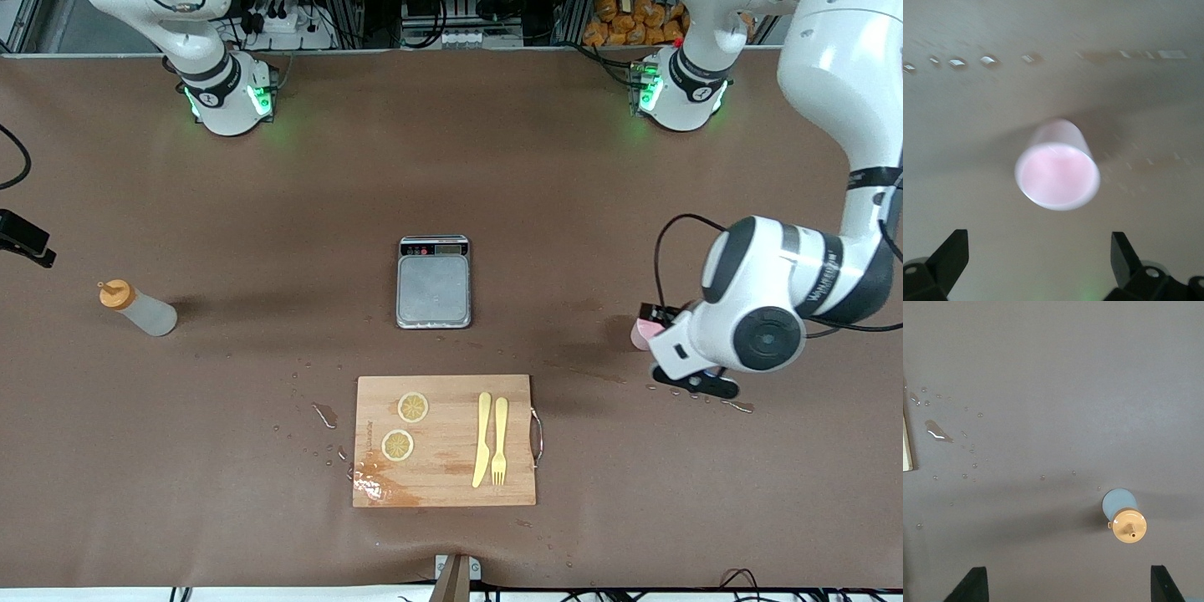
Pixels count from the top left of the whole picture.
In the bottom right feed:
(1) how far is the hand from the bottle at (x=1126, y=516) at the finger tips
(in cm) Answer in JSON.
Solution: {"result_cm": 27}
